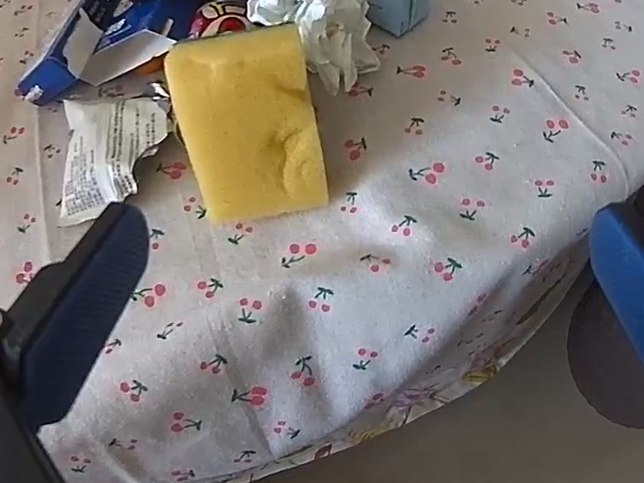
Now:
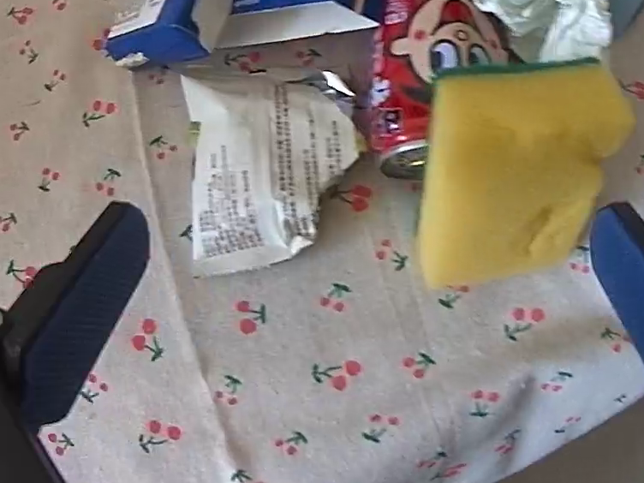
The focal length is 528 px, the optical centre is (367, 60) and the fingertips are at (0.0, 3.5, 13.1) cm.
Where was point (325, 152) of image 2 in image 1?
[145, 133]
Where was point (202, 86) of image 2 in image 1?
[74, 103]
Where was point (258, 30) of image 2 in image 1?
[111, 63]
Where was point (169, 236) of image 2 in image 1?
[48, 206]
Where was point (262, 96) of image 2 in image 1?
[110, 104]
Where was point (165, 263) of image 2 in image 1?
[43, 223]
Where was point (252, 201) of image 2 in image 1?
[94, 168]
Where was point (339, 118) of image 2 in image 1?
[157, 111]
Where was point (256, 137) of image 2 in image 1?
[100, 127]
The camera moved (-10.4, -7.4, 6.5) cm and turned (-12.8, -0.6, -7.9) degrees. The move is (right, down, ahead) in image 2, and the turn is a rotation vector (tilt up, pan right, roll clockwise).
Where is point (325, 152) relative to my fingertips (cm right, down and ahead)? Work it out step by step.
In image 1: (145, 133)
Lens distortion: too large to triangulate
Depth by eye ≈ 21.0 cm
Right of the camera = (x − centre x) × depth ÷ focal length = (325 − 367) × 21.0 ÷ 528 = -1.7 cm
Down from the camera = (y − centre y) × depth ÷ focal length = (152 − 60) × 21.0 ÷ 528 = 3.7 cm
From the fingertips = (right, down, depth) − fingertips = (-1.7, 3.7, 21.0) − (0.0, 3.5, 13.1) = (-1.7, 0.2, 7.9) cm
If I closed now, would that point be between the fingertips? no
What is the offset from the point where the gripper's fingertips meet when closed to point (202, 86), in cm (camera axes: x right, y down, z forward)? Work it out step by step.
In image 1: (74, 103)
Lens distortion: significant, but it mostly cancels in the depth
Corrected for the turn = (74, 103) rotated by (12.8, 0.6, 7.9) degrees = (82, -56)
Shift in y = -56 − 86 = -142 px
Pixels from centre = -56 − 60 = -116 px
Depth = (focal length × move down − pixels from centre × move ahead) ÷ shift = (528 × (-7.4) − (-116) × 6.5) ÷ (-142) = (-3907.2 − (-754)) ÷ (-142) = -3153.2 ÷ (-142) = 22.2 cm
Right of the camera ≈ -7.2 cm
Down from the camera ≈ 1.1 cm
From the fingertips = (right, down, depth) − fingertips = (-7.2, 1.1, 22.2) − (0.0, 3.5, 13.1) = (-7.2, -2.4, 9.1) cm
If I closed now, would that point be between the fingertips? no
